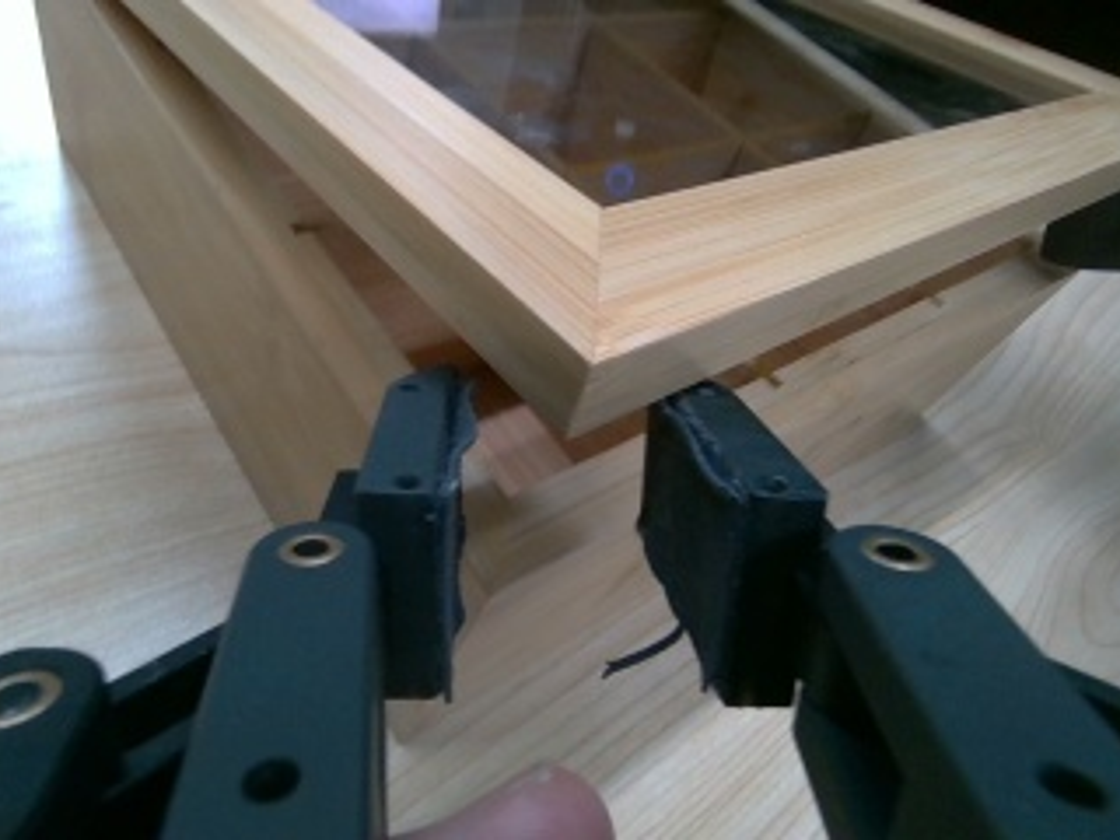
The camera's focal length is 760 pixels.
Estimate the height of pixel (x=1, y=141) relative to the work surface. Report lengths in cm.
Its height is 0.0 cm.
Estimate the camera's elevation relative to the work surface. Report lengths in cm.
It's 17.1 cm up.
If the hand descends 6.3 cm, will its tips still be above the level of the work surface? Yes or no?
Yes
